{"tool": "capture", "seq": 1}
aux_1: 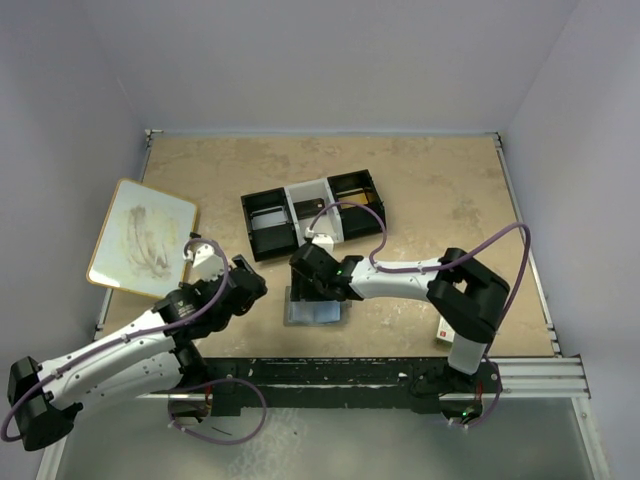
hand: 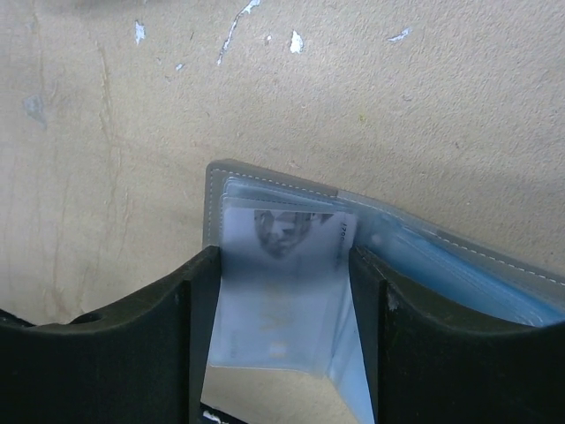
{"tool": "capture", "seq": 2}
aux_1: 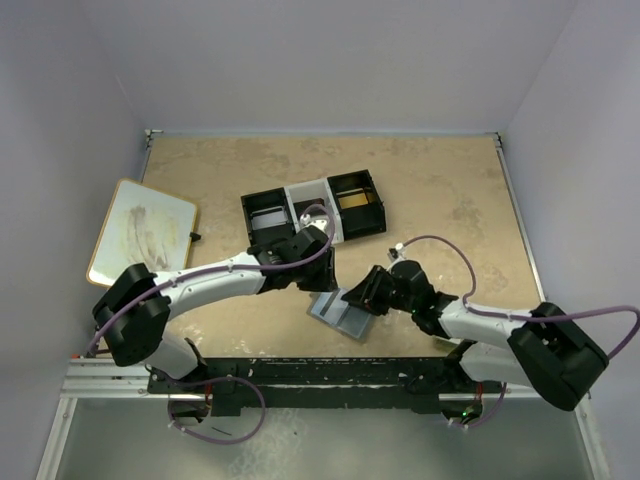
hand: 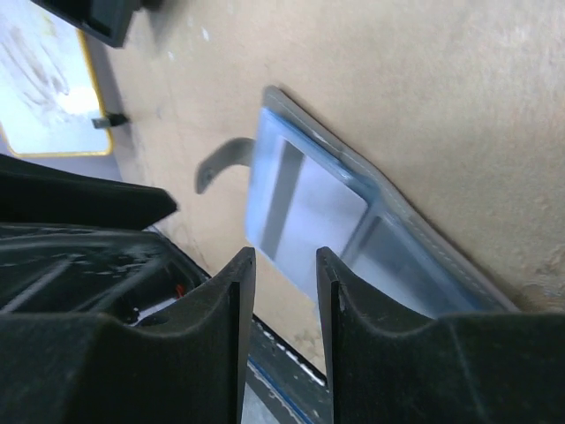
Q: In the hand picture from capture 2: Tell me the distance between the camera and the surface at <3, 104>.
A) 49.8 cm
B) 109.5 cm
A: A
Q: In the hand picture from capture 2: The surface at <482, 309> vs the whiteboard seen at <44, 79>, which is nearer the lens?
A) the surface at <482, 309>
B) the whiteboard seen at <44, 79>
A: A
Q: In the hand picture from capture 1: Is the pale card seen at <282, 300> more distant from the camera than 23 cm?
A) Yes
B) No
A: B
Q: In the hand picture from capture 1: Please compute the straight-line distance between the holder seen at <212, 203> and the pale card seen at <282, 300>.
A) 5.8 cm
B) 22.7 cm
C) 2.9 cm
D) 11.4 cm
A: A
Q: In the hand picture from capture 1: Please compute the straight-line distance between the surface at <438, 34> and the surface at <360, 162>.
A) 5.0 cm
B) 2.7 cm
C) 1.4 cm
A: A
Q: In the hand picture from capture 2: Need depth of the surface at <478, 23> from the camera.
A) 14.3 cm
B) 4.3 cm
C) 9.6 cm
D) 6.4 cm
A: C
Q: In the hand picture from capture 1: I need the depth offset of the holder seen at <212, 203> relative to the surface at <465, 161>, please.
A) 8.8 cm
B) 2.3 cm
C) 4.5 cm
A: C
